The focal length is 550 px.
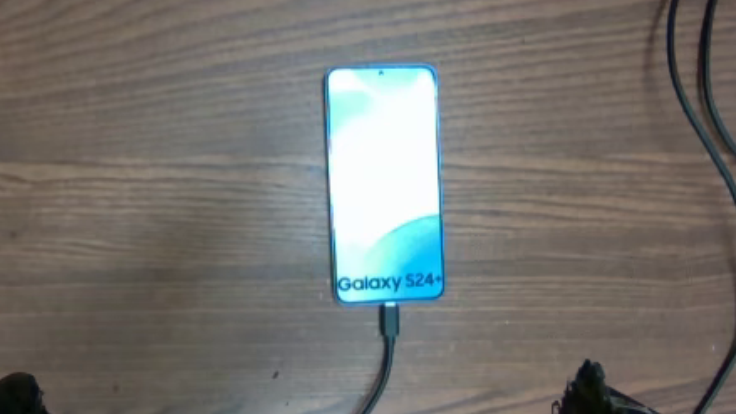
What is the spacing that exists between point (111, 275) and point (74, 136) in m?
0.093

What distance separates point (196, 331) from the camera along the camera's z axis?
348 mm

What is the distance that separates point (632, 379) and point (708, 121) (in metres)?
0.196

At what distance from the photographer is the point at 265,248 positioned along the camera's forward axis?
0.357 m

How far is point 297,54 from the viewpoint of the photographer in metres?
0.363

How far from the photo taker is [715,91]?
0.424 meters

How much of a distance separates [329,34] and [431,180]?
0.120 m

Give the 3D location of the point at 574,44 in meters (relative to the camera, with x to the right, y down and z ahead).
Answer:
(0.144, -0.115, 0.403)

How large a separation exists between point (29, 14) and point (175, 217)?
6.31 inches

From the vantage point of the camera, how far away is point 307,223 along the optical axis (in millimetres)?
363

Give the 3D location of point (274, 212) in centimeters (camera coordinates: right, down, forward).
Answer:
(-6.3, 0.3, 35.9)

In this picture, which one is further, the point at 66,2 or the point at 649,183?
the point at 649,183

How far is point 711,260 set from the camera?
422mm

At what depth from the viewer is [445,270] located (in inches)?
15.02

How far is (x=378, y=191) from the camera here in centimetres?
36.6

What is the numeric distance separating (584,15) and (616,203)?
0.445ft

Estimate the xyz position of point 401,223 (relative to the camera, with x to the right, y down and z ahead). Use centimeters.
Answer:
(2.1, 1.1, 36.9)

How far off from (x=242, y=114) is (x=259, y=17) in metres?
0.066

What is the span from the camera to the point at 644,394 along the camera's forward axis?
0.410 metres

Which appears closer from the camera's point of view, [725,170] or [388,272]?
[388,272]

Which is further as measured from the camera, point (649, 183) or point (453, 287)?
point (649, 183)
